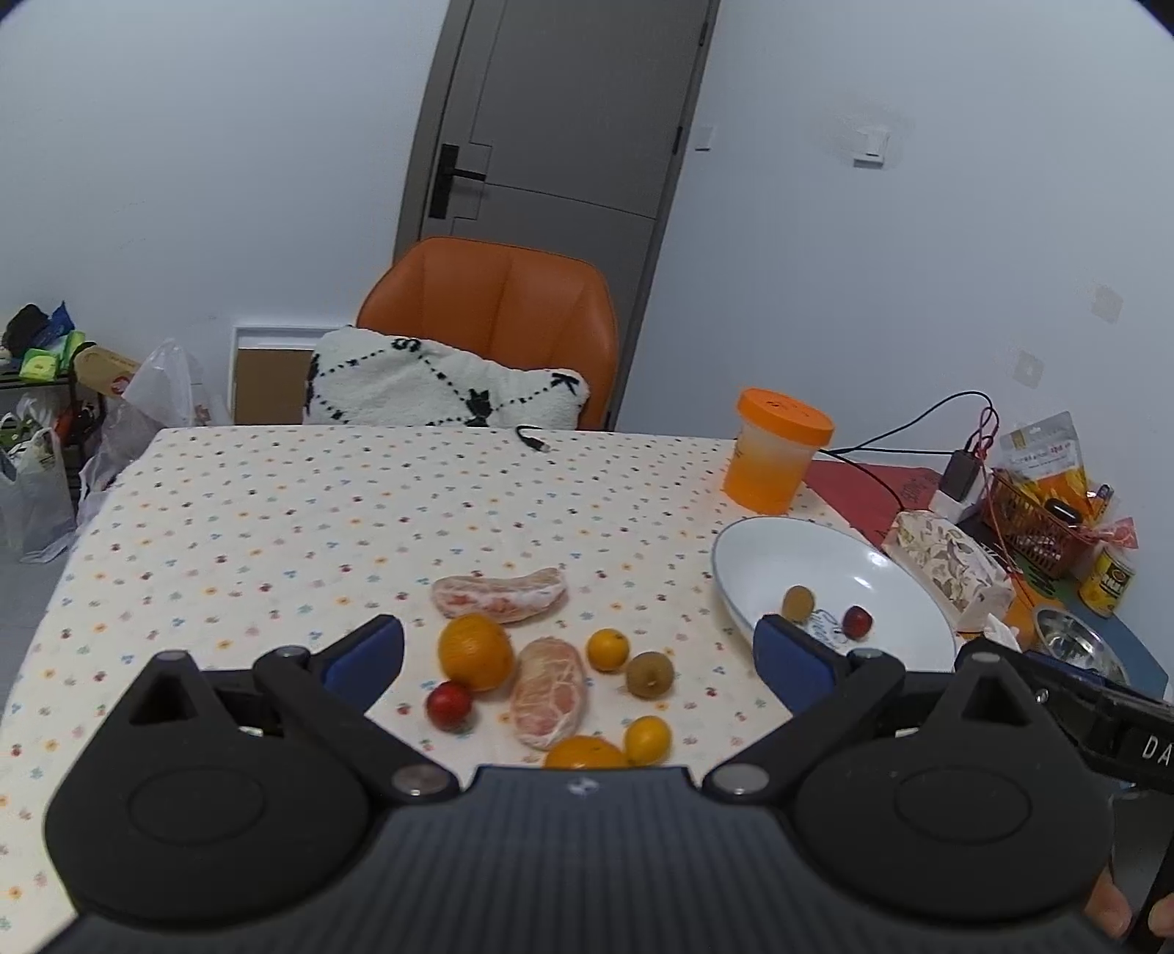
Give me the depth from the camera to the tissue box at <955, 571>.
~416 millimeters.
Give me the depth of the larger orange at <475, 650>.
~254 millimeters.
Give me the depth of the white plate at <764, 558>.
~418 millimeters.
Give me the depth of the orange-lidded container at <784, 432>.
~485 millimeters.
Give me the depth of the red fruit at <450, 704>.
~238 millimeters.
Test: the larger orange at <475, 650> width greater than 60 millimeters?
No.
